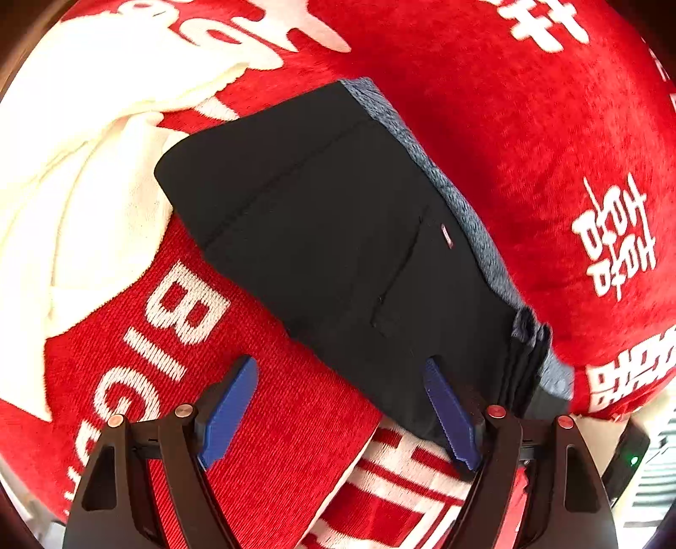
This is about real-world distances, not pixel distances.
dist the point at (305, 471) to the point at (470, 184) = 12 inches
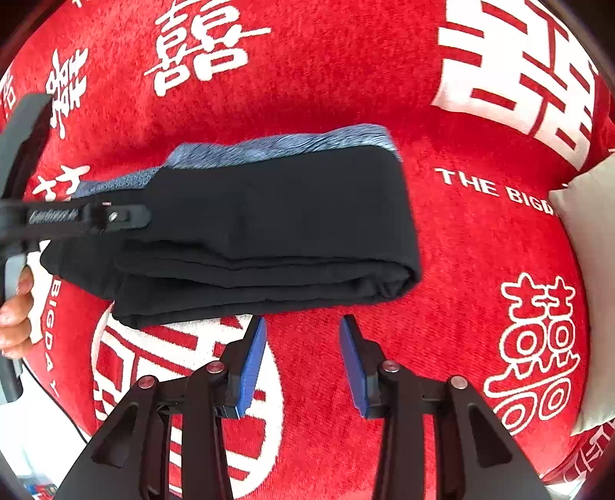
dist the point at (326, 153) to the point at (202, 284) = 6 inches
